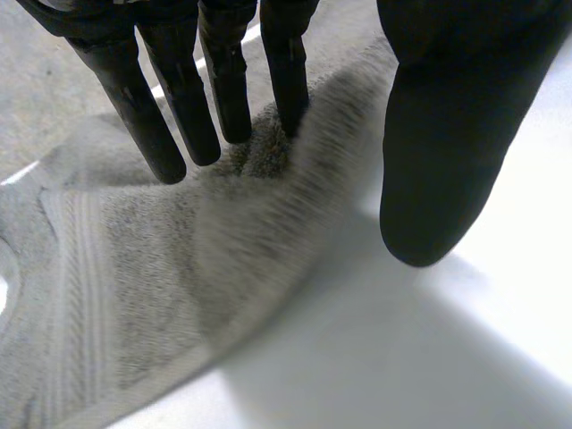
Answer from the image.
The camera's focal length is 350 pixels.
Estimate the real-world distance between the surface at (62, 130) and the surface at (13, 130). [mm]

68 mm

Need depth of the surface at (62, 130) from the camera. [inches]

23.8 in

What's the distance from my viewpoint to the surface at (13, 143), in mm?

579 mm

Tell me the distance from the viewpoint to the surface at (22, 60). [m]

0.546 m

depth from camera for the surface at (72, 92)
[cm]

59.1 cm

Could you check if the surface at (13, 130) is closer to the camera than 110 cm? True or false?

True

